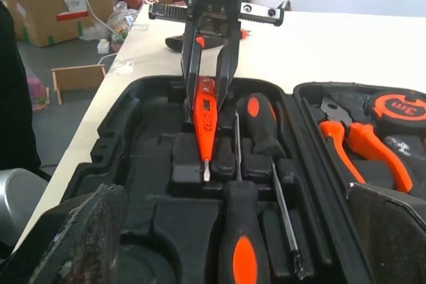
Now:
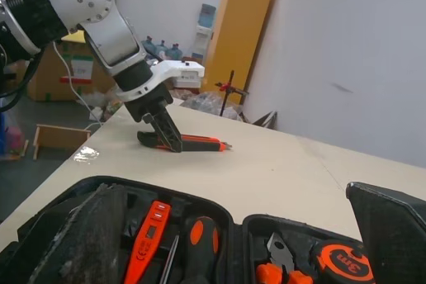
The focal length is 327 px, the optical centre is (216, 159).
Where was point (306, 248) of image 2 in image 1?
[359, 104]
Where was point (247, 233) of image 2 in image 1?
[300, 98]
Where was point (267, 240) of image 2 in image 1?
[319, 104]
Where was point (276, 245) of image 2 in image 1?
[330, 106]
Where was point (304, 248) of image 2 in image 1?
[357, 105]
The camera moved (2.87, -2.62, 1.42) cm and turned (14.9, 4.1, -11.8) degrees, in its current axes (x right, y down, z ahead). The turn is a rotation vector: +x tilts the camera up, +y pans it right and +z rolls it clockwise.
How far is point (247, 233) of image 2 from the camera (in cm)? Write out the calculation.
Same point in image 1: (300, 98)
Lens distortion: small
With the camera's turn undone = (300, 98) rotated by (-14.9, -4.1, 11.8) degrees = (277, 199)
Disparity in y = 199 - 233 = -34 px
Pixels from centre = 199 - 159 = 40 px
Depth = (focal length · move down - pixels from centre · move ahead) / disparity = (327 · (-2.62) - 40 · 1.42) / (-34) = (-856.74 - 56.8) / (-34) = -913.54 / (-34) = 26.9 cm
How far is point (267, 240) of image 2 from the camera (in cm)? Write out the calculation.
Same point in image 1: (319, 104)
Lens distortion: small
With the camera's turn undone = (319, 104) rotated by (-14.9, -4.1, 11.8) degrees = (294, 209)
Disparity in y = 209 - 240 = -31 px
Pixels from centre = 209 - 159 = 50 px
Depth = (focal length · move down - pixels from centre · move ahead) / disparity = (327 · (-2.62) - 50 · 1.42) / (-31) = (-856.74 - 71) / (-31) = -927.74 / (-31) = 29.9 cm
